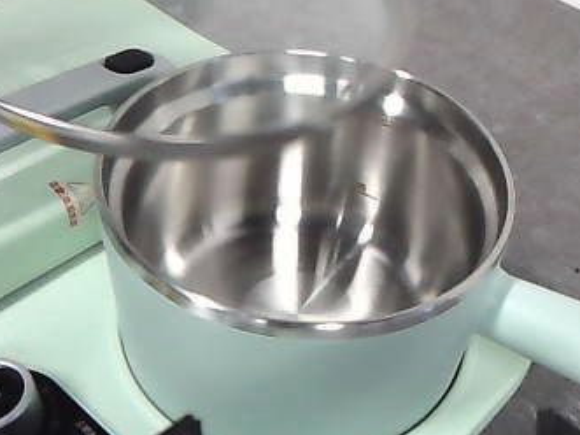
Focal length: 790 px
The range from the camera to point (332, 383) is 267 mm.
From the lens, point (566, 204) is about 507 mm away.
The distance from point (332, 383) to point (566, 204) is 301 mm.
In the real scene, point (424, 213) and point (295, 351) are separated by 105 mm, point to point.
